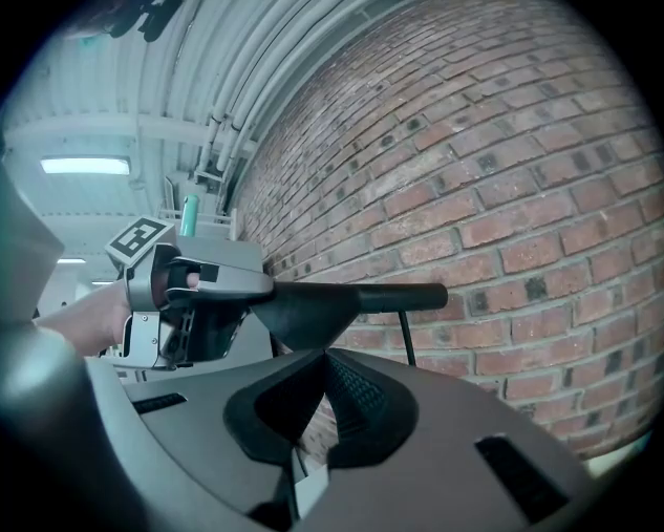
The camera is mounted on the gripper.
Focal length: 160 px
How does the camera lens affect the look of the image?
Fisheye distortion with dark, rounded corners
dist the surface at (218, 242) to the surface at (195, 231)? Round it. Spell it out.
Five inches.
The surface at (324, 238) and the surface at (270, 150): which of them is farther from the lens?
The surface at (270, 150).
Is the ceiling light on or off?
The ceiling light is on.
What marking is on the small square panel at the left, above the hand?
A black and white square code marker
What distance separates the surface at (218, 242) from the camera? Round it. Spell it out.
Twenty-one inches.
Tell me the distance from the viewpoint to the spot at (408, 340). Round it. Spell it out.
Nine inches.
